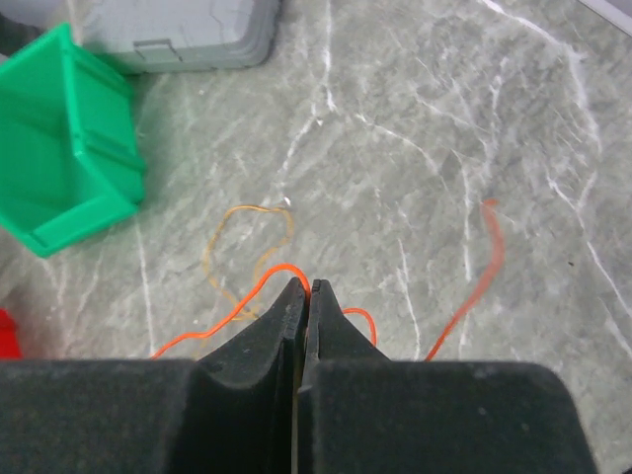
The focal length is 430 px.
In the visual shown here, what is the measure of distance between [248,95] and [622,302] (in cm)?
33.4

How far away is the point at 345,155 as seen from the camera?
34.7cm

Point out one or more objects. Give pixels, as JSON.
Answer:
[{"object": "single orange strand", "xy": [241, 310]}]

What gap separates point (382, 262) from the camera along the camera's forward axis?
0.319 m

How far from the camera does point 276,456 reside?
64mm

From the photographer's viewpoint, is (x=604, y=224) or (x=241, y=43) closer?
(x=604, y=224)

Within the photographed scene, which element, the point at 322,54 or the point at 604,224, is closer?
the point at 604,224

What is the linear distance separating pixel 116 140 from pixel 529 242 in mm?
354

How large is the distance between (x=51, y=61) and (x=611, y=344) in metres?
0.517

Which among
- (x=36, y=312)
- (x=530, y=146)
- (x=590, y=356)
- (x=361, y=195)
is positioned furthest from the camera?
(x=36, y=312)

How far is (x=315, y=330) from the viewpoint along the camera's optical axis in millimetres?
97

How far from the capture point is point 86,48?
422 mm

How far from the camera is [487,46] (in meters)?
0.321

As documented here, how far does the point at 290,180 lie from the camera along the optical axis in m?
0.361

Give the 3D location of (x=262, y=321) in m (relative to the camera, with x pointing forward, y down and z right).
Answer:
(0.103, 0.020, -0.013)

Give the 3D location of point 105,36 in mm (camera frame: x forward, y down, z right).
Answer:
(413, -194, -203)

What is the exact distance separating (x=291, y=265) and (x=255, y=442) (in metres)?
0.291

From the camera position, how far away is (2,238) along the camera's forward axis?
485mm
